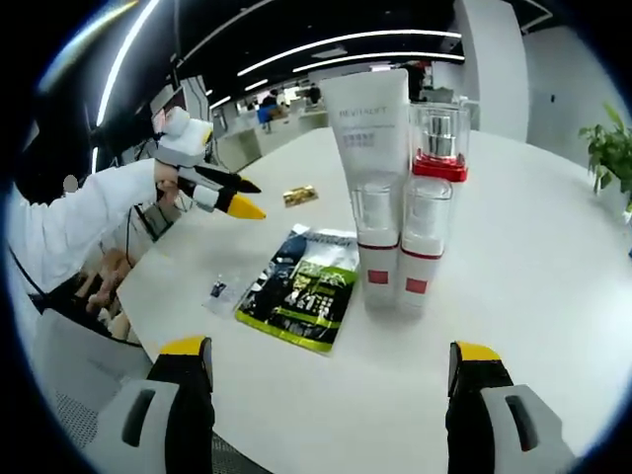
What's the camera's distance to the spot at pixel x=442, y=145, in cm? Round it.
Approx. 10 cm.

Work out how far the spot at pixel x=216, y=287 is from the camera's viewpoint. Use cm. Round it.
Approx. 25 cm.

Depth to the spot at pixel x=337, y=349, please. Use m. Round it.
Approx. 0.16 m.

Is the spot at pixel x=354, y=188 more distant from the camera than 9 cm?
Yes.

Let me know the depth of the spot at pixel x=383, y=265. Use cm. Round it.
Approx. 14 cm.

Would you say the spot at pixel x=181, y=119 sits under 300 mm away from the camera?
Yes.

